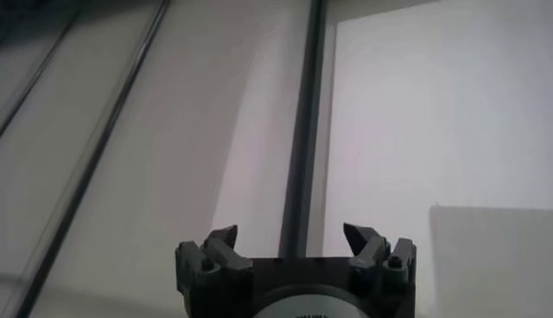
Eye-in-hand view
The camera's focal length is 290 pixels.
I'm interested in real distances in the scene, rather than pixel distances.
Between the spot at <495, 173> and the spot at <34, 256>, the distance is 2.02m.
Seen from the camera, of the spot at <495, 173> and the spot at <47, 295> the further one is the spot at <47, 295>.
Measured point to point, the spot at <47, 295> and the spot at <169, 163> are 0.78m apart.
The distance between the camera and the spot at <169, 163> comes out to 1.39m.
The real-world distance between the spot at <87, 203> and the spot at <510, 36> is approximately 2.07m.
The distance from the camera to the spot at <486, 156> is 0.99m.
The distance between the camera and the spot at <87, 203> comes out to 1.44m.
